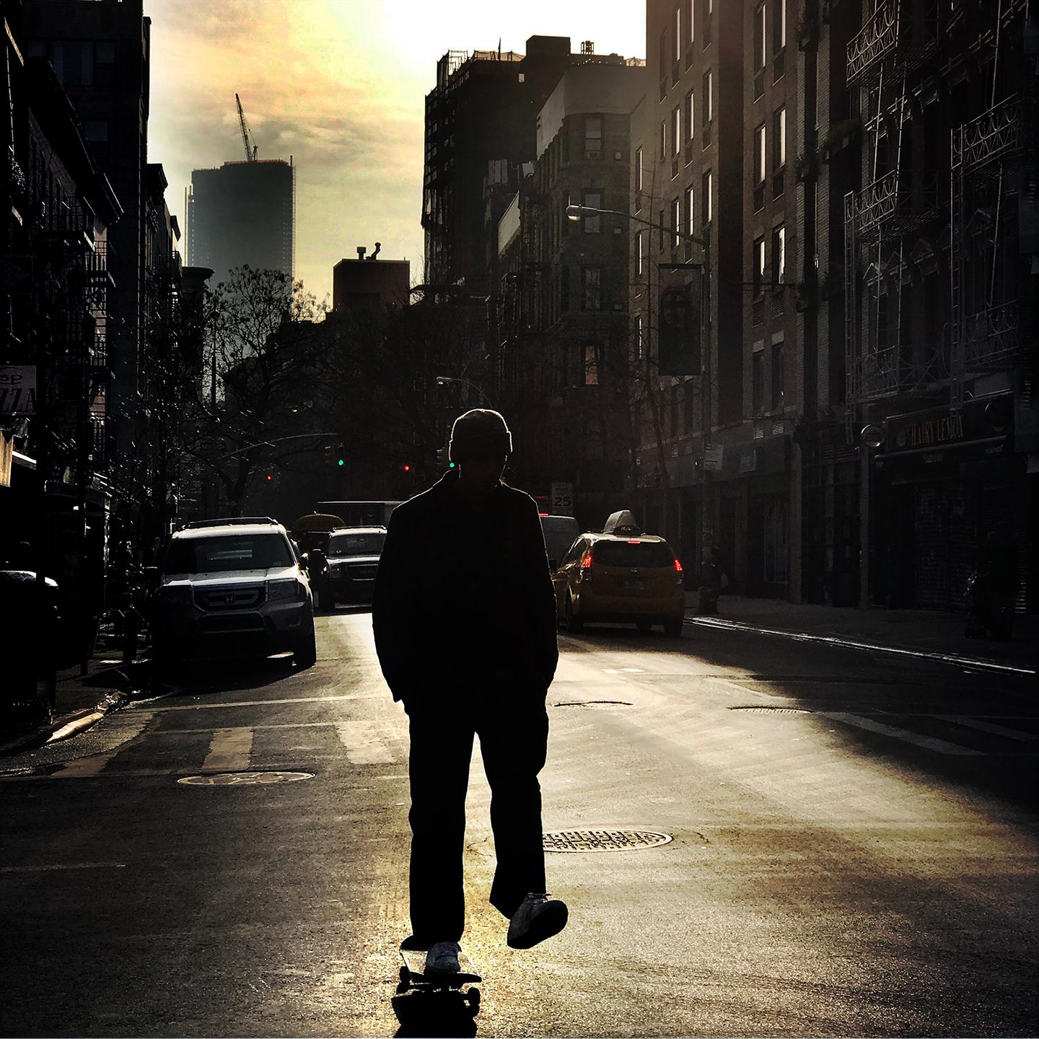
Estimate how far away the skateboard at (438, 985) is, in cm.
557.0
